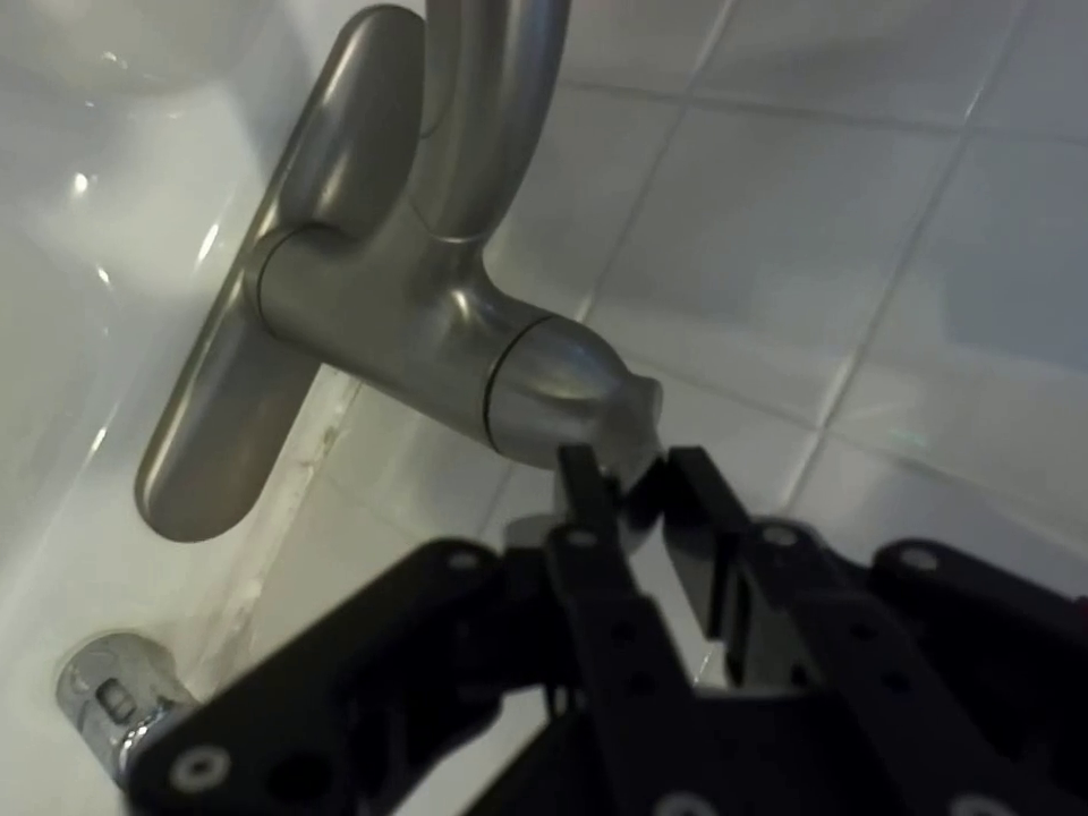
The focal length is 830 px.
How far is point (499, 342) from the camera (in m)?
0.267
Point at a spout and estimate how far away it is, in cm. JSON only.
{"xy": [491, 41], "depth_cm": 18.0}
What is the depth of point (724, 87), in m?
0.339
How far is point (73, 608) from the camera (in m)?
0.362
